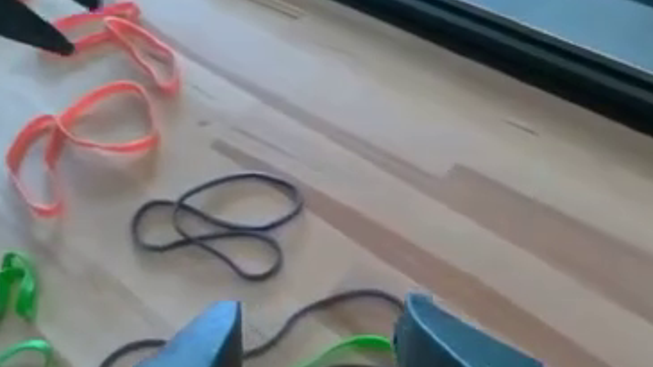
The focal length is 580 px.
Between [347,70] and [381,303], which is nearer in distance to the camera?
[381,303]

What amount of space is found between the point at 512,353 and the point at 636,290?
215mm

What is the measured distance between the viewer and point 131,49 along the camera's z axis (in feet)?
1.25

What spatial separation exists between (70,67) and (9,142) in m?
0.07

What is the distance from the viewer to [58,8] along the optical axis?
1.378 ft

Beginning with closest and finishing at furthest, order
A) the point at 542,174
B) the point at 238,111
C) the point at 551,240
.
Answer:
the point at 551,240 → the point at 542,174 → the point at 238,111

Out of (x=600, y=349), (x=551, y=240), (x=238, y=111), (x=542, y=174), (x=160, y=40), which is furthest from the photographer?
(x=160, y=40)

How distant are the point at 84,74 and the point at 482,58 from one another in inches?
9.84

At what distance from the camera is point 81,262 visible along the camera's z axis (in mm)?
289

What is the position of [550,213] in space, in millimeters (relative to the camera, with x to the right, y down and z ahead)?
(107, 15, 290)

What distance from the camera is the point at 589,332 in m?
0.25

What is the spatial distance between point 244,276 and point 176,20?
0.21m

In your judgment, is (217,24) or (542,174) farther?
(217,24)

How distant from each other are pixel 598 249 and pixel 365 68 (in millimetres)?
163

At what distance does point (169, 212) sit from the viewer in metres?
0.30

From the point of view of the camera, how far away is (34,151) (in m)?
0.34

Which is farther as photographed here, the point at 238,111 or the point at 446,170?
the point at 238,111

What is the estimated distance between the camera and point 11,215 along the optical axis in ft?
1.02

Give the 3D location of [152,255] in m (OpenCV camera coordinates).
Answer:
(-0.089, 0.037, 0.289)

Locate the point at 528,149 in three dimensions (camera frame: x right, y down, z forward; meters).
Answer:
(0.104, -0.017, 0.314)

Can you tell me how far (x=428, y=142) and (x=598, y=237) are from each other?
3.74 inches

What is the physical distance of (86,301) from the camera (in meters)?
0.28

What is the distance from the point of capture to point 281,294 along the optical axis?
272mm
